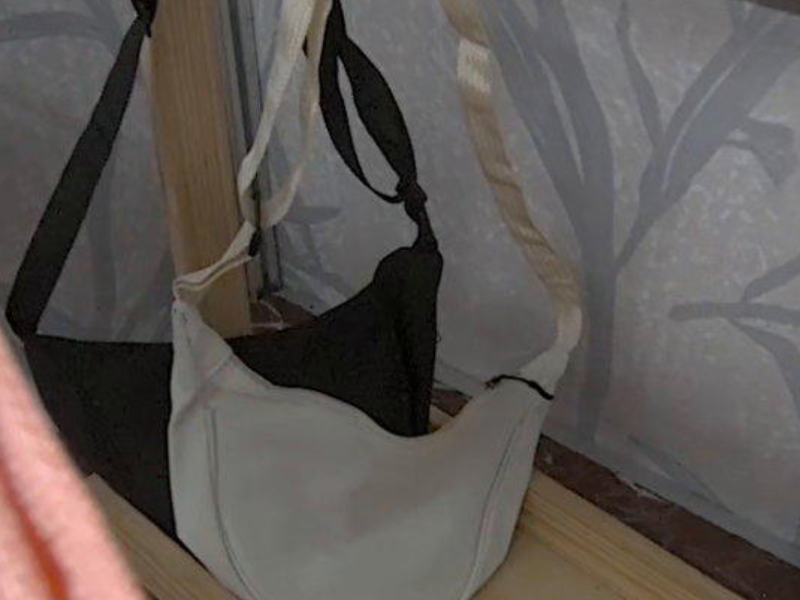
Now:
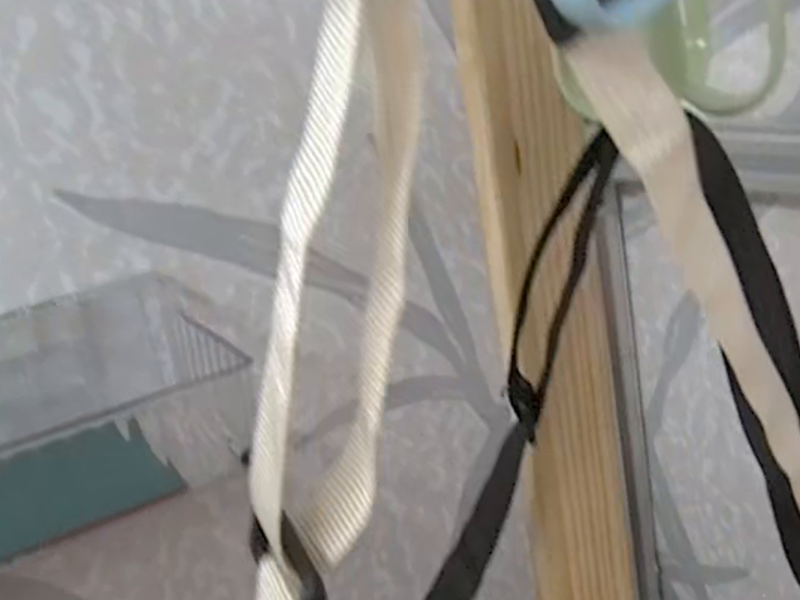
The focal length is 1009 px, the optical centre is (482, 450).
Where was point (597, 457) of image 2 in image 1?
[202, 67]
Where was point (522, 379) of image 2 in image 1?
out of view
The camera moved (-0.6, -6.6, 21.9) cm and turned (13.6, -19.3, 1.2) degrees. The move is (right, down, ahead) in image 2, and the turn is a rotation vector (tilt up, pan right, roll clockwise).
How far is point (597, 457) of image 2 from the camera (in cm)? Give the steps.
In image 1: (202, 67)
Lens distortion: small, but non-square pixels can throw off triangulation
Depth by eye ≈ 45.8 cm
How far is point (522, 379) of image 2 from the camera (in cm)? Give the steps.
In image 1: out of view, so can't triangulate
Depth by eye ≈ 40.8 cm
